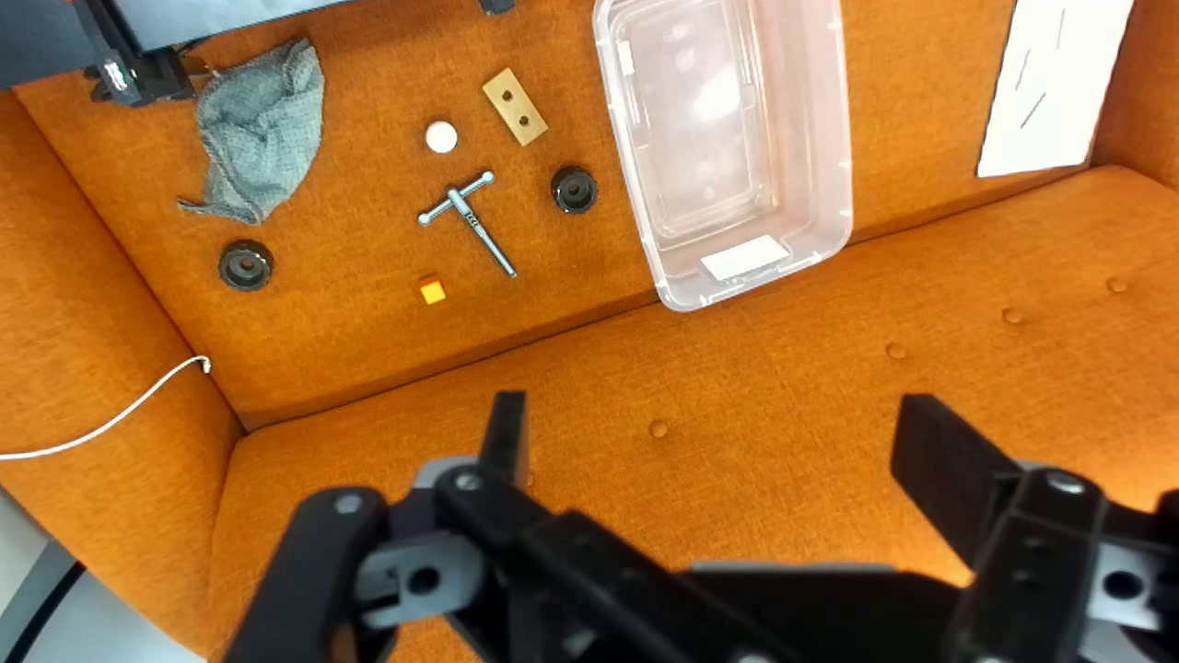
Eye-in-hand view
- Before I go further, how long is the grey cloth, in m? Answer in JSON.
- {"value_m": 0.201}
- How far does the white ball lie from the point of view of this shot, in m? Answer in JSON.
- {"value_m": 0.803}
